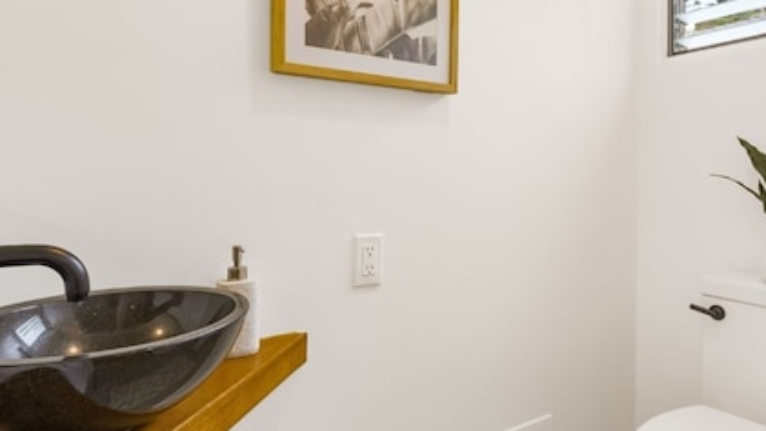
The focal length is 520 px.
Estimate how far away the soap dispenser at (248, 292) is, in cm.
102.2
